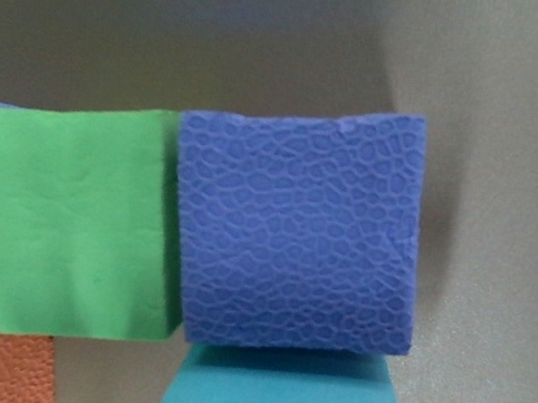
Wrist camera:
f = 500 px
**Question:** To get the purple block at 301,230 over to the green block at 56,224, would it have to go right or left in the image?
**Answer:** left

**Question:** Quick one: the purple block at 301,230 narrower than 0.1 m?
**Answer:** yes

